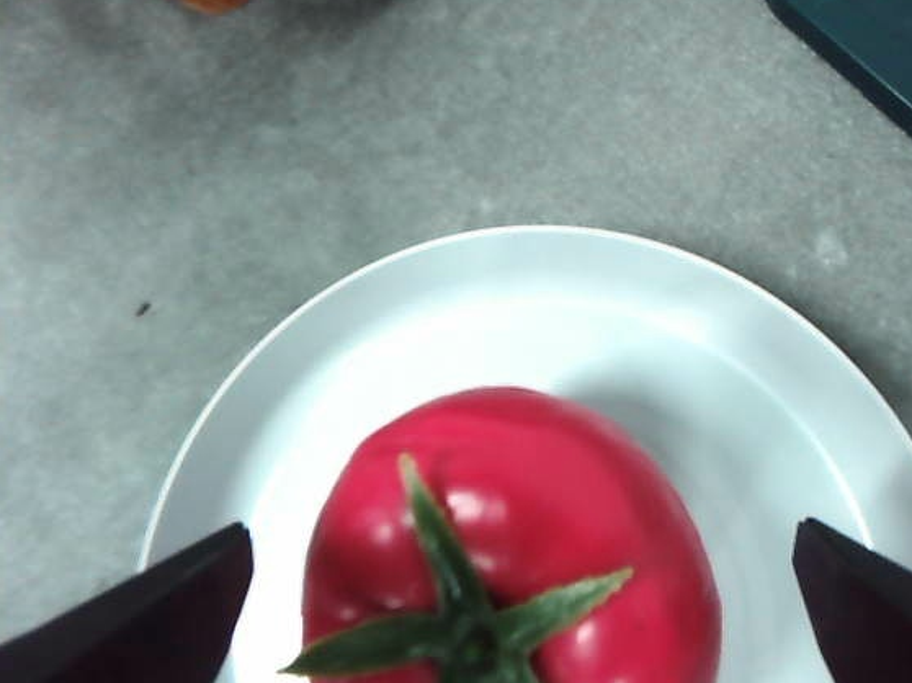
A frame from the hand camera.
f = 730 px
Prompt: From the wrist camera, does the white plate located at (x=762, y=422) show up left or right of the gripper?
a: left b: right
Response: b

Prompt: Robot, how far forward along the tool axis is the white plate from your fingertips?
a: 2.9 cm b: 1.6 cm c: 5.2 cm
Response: c

